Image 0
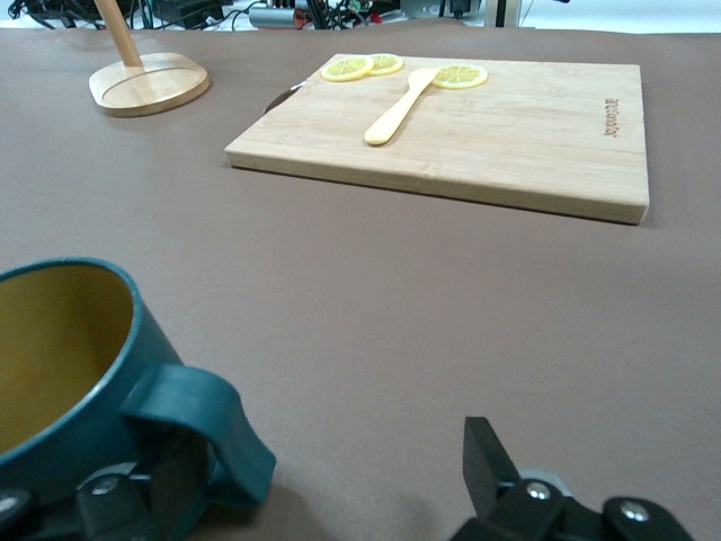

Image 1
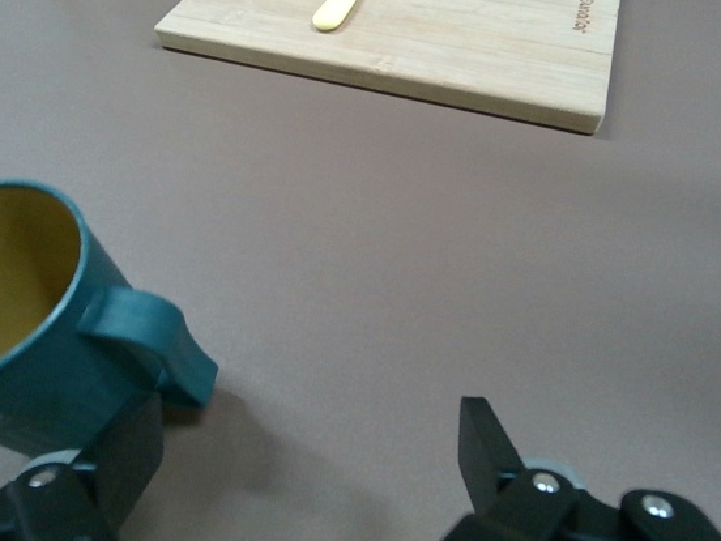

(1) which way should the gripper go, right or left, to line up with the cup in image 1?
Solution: Left
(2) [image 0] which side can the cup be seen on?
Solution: Left
